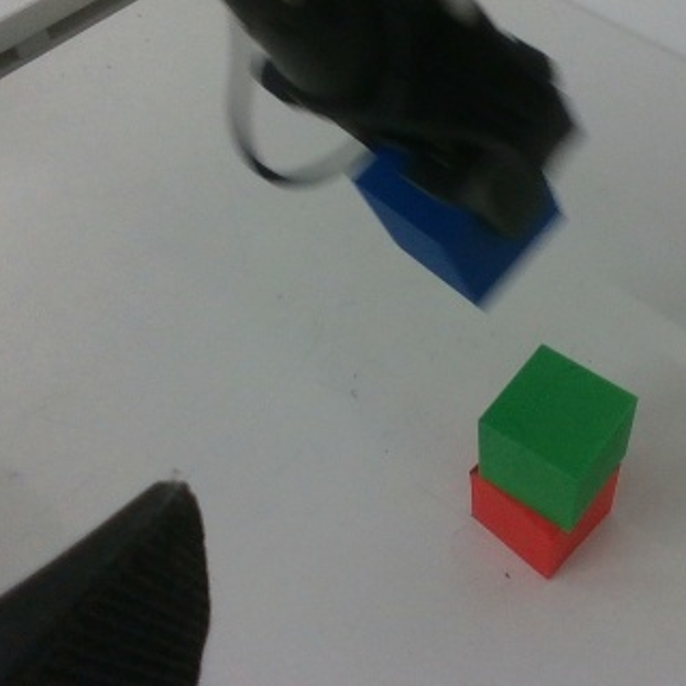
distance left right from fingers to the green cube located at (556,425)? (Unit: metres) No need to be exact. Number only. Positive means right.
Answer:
+0.04
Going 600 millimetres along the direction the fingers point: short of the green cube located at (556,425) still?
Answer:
No.
